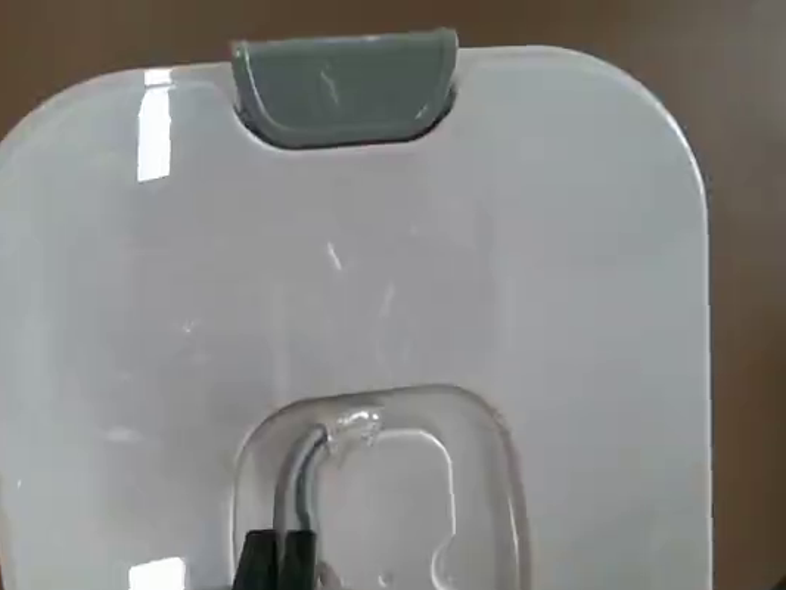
Prompt: If the lid at pixel (487, 515) is to end up where the grey clip at pixel (344, 86) is now, must it go right or left in the camera view?
[A] left [B] right
Response: A

Prompt: From the camera's view, which side of the lid at pixel (487, 515) should I push, right or left, to slide it toward the grey clip at pixel (344, 86)?
[A] right [B] left
Response: A

